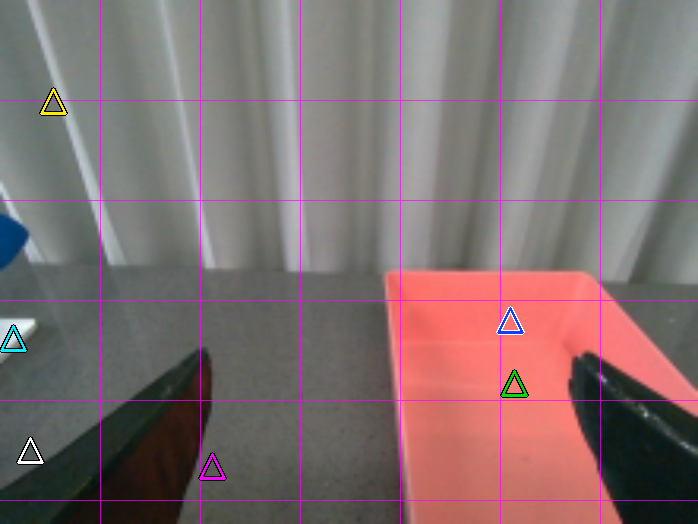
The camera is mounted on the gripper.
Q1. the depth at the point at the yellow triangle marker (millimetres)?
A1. 605 millimeters

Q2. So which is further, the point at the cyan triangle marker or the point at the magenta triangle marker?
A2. The point at the cyan triangle marker

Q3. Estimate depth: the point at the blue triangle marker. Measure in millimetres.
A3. 529 millimeters

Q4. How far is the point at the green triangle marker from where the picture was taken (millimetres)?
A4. 484 millimeters

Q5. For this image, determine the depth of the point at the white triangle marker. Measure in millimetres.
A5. 420 millimeters

